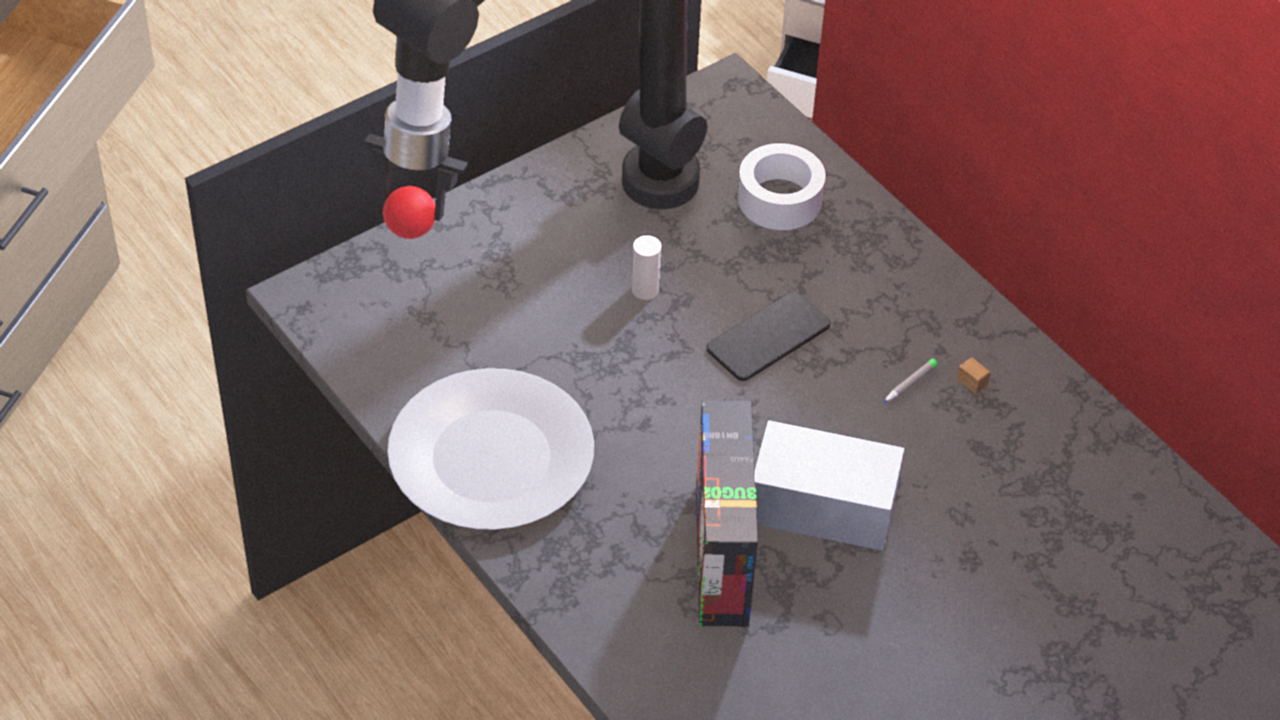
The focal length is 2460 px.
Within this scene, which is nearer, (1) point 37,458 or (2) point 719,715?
(2) point 719,715

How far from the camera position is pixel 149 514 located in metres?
3.80

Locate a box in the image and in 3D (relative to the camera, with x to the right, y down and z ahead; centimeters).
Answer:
(826, 485), at (21.2, 14.3, 279.5)

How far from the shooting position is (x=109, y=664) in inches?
142.60

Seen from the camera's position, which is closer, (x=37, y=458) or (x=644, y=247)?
(x=644, y=247)

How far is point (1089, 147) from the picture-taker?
3.10 meters

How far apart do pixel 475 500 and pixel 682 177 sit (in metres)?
0.56

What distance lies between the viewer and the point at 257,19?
4557 millimetres

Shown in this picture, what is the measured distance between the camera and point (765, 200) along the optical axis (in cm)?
313.2

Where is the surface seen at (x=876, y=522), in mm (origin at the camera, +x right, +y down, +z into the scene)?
(269, 185, 2798)

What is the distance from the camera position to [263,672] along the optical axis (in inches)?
142.52

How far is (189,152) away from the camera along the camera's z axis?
4324 mm

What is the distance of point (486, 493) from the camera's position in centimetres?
286.9

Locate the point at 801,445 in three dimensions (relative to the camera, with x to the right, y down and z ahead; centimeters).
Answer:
(18.6, 9.9, 283.2)

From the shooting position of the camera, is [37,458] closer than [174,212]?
Yes

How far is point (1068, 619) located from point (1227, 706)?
0.651 ft

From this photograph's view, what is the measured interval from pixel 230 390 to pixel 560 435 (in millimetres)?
623

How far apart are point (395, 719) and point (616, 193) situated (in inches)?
35.01
